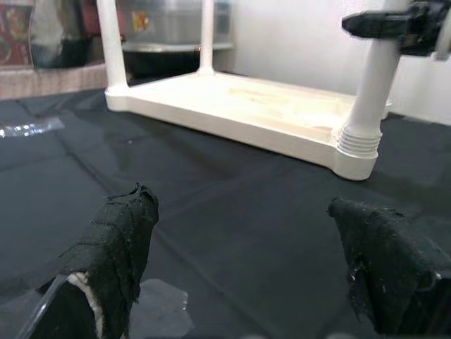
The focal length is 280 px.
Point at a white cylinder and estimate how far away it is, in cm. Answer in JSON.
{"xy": [116, 77], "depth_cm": 54.9}
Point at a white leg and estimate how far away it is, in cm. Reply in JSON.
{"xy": [206, 68], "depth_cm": 77.4}
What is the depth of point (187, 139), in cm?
47.3
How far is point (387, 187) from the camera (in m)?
0.371
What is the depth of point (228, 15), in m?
0.901
